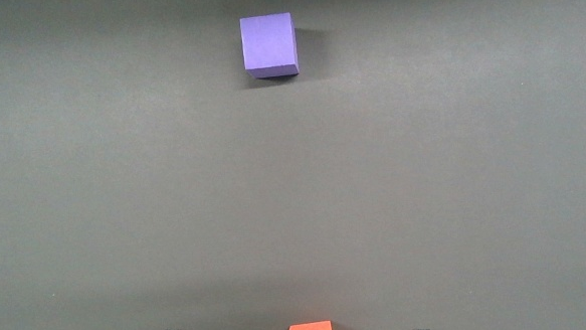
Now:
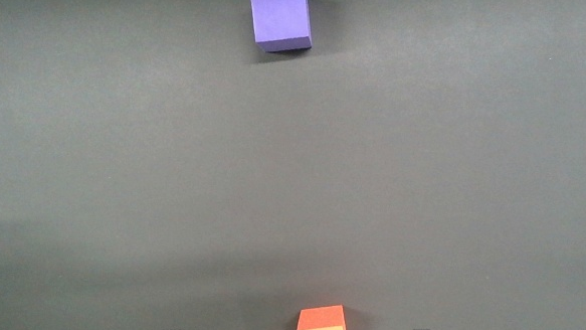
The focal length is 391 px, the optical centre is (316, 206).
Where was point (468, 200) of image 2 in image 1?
[450, 217]
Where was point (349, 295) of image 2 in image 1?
[337, 310]
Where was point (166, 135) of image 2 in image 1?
[159, 156]
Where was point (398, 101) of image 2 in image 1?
[381, 123]
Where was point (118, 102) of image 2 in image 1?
[113, 125]
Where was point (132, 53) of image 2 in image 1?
[128, 79]
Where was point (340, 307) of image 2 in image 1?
[328, 322]
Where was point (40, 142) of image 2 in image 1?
[37, 163]
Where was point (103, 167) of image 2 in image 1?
[97, 187]
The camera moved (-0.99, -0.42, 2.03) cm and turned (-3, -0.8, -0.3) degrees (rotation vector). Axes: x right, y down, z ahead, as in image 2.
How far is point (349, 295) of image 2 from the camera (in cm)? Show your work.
In image 1: (337, 310)
Lens distortion: small
Corrected for the turn = (337, 310) rotated by (3, 0.8, 0.3) degrees = (342, 289)
Parallax in x = 342 - 349 = -7 px, too small to triangulate
Depth by eye: about 55.2 cm
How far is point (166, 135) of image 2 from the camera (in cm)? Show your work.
In image 1: (159, 156)
Lens distortion: small
Corrected for the turn = (159, 156) rotated by (3, 0.8, 0.3) degrees = (164, 135)
Parallax in x = 164 - 166 = -2 px, too small to triangulate
Depth by eye: about 52.2 cm
